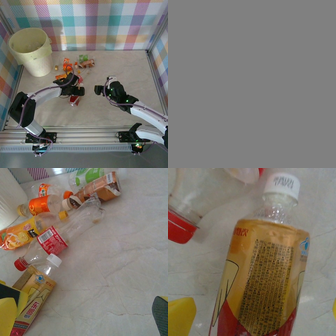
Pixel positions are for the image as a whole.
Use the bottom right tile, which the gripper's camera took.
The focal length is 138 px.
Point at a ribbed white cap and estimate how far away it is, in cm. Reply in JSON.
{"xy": [281, 184], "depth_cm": 10.6}
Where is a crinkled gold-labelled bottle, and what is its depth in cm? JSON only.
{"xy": [266, 273], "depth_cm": 9.0}
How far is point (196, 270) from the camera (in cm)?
14.1
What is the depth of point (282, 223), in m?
0.10
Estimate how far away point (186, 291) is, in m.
0.14
